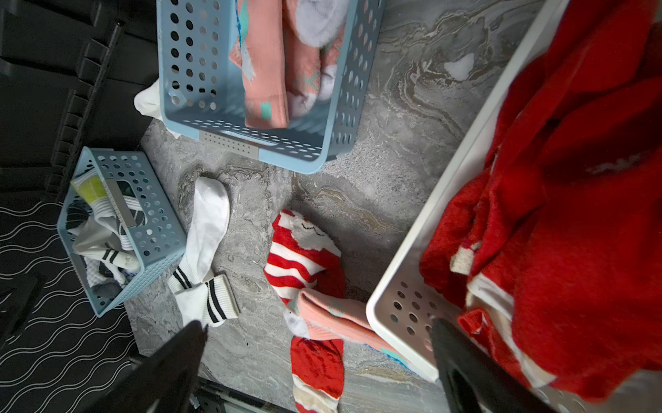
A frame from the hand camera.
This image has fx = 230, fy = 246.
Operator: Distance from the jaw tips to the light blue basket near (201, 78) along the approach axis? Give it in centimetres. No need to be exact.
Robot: 25
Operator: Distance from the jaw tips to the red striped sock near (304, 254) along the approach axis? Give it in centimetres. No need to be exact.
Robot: 14
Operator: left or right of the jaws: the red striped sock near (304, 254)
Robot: left
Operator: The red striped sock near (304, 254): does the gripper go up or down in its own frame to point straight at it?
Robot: down
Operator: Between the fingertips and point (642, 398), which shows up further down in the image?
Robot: point (642, 398)
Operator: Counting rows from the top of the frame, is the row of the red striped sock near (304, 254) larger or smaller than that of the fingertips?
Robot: smaller
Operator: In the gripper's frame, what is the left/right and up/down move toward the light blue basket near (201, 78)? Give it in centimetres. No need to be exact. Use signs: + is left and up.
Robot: [+15, +9]
